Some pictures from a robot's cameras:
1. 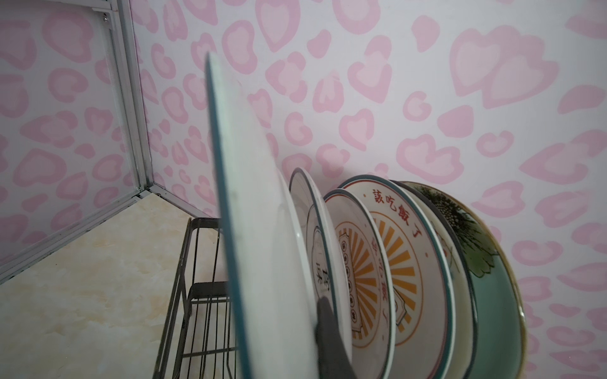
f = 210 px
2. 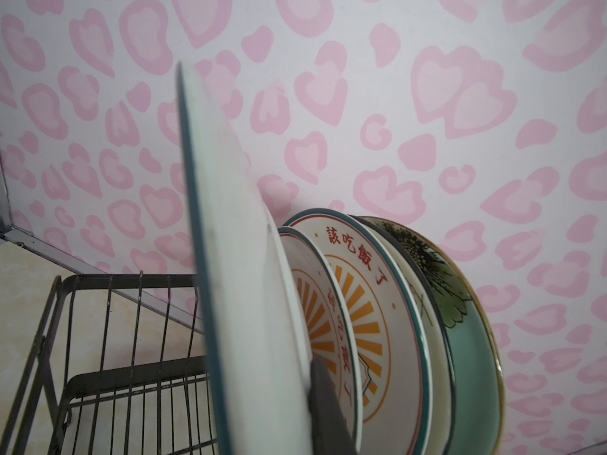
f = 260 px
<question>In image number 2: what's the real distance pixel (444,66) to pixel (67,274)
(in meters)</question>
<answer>0.645 m</answer>
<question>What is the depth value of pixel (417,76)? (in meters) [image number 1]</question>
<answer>0.299 m</answer>
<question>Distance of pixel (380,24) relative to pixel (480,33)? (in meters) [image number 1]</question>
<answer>0.119 m</answer>
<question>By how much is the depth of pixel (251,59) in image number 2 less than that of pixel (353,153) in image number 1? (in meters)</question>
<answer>0.078 m</answer>
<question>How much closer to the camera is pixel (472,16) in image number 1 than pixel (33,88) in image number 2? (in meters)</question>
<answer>0.090 m</answer>
